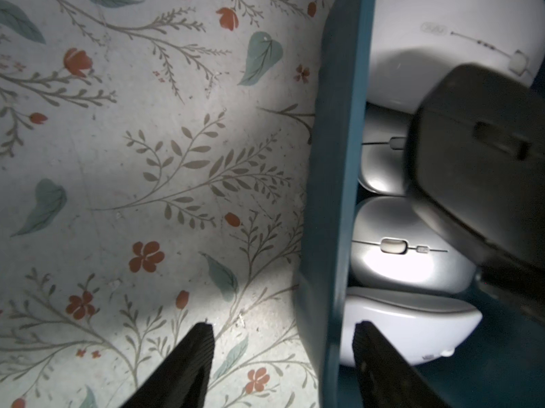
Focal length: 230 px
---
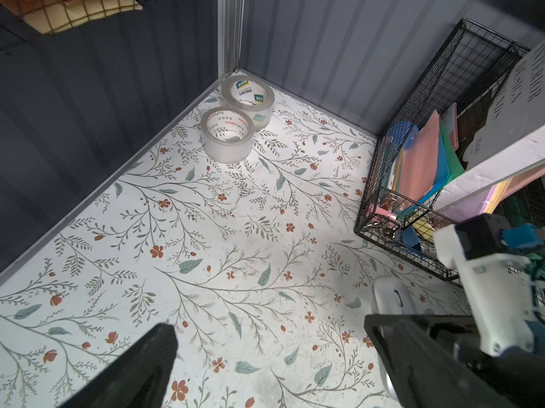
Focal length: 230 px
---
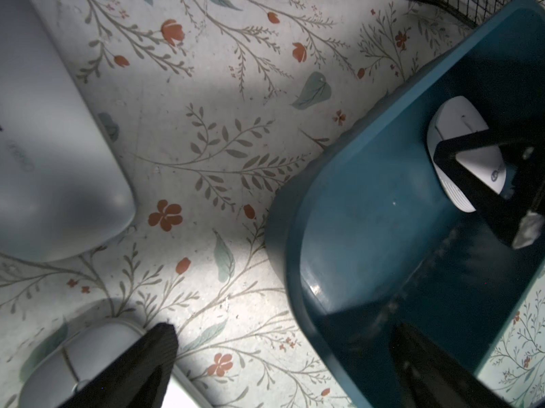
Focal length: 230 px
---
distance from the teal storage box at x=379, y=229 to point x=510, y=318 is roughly 9 centimeters
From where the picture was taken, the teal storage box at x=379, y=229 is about 18 centimeters away.
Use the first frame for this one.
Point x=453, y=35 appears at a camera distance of 10 centimeters.
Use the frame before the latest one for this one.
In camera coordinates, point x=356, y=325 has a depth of 34 centimeters.
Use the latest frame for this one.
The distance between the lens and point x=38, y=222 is 10 centimeters.
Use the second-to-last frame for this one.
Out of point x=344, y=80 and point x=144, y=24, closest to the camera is point x=144, y=24.
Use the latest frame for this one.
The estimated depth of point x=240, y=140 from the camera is 14 centimeters.
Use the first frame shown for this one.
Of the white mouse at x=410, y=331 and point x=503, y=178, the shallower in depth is point x=503, y=178.
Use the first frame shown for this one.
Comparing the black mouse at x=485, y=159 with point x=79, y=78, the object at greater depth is point x=79, y=78.
